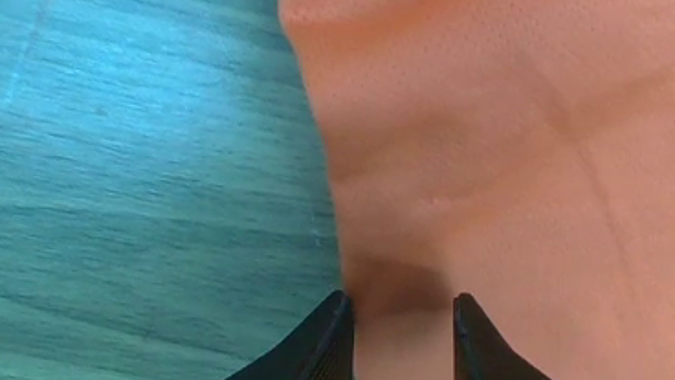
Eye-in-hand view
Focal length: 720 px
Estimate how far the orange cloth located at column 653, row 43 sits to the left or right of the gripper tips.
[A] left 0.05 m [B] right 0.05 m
[B]
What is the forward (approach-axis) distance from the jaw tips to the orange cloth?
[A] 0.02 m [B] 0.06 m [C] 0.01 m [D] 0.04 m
[D]
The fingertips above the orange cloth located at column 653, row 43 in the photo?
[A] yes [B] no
[B]
